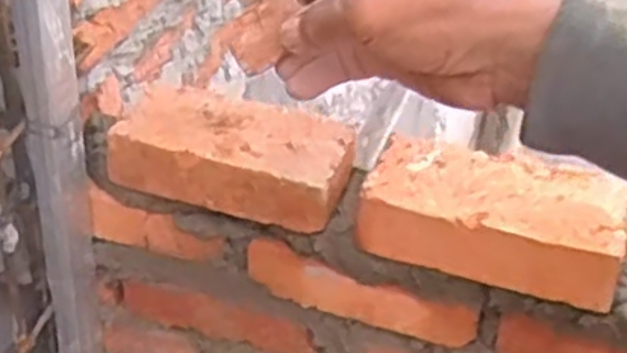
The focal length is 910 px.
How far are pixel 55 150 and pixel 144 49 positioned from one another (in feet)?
0.654

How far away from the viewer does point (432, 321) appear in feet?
1.957

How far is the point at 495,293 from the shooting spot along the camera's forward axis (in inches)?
22.36

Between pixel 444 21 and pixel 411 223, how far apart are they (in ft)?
0.605

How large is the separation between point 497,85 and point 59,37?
0.268m

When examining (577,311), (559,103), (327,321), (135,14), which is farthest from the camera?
(135,14)

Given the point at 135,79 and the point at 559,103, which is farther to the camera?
the point at 135,79

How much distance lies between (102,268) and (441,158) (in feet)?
0.860

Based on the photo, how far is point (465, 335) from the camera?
59.6 centimetres

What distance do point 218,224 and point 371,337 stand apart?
127mm

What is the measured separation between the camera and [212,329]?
67.0 cm

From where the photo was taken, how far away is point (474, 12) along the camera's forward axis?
39.1 centimetres

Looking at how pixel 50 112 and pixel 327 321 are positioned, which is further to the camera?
pixel 327 321

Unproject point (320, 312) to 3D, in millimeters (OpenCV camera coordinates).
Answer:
(4, 92, 620)

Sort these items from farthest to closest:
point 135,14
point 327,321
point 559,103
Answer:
point 135,14 > point 327,321 > point 559,103

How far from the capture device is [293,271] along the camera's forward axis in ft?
2.000

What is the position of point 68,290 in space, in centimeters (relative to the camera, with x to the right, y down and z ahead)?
(-17.6, 8.2, 64.9)

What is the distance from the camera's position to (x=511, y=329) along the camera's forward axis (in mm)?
584

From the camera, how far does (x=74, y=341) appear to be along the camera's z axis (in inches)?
26.79

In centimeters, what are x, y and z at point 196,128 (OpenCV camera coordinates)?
(-7.9, -3.2, 60.7)

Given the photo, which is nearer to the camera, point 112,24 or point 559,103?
point 559,103

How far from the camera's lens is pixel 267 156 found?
23.03 inches

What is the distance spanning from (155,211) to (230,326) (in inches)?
4.11
